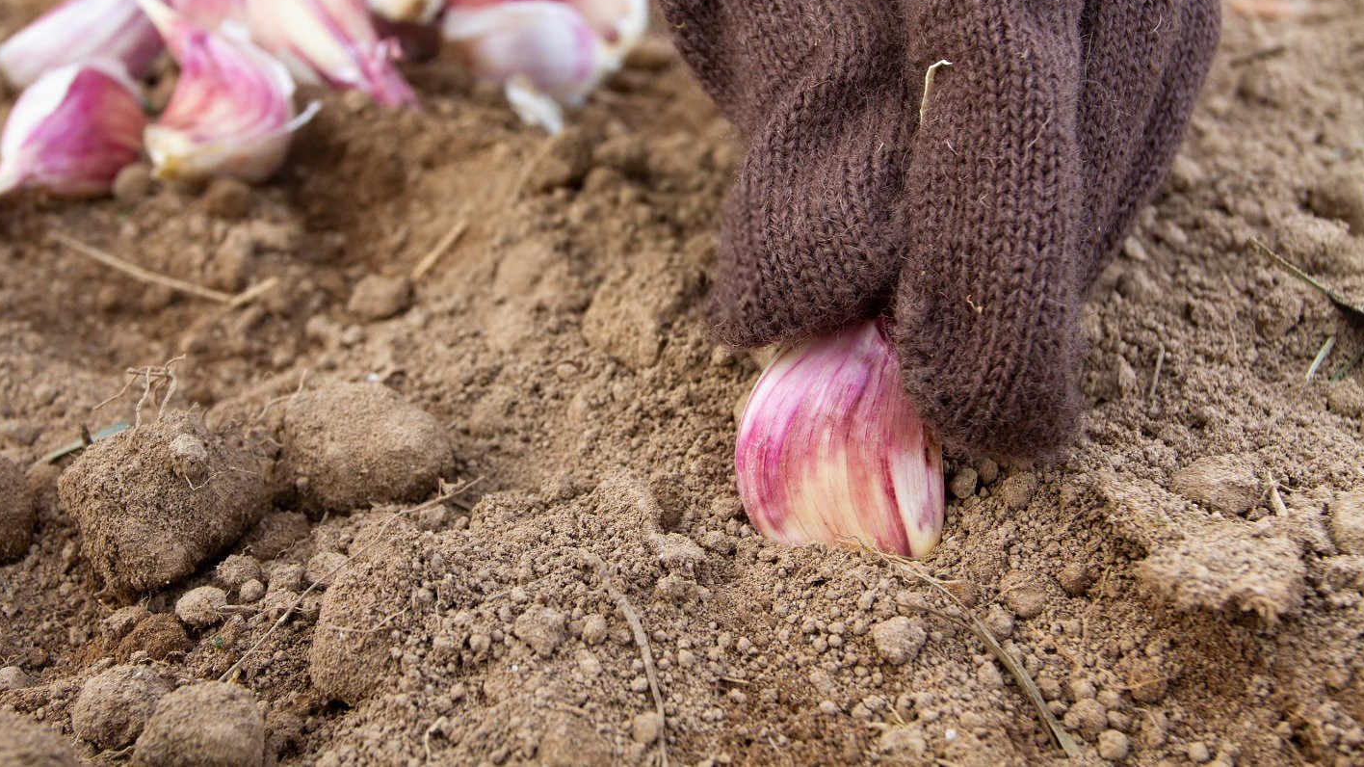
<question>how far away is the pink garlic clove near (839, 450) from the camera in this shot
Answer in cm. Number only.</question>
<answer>19.5</answer>
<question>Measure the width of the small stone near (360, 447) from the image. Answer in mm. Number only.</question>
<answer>21</answer>
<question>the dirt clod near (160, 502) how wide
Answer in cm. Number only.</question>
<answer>2.3</answer>
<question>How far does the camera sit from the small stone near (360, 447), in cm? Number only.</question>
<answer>20.8</answer>
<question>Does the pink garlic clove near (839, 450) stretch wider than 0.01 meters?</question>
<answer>Yes.</answer>
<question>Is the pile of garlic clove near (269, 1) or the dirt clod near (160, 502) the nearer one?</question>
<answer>dirt clod</answer>
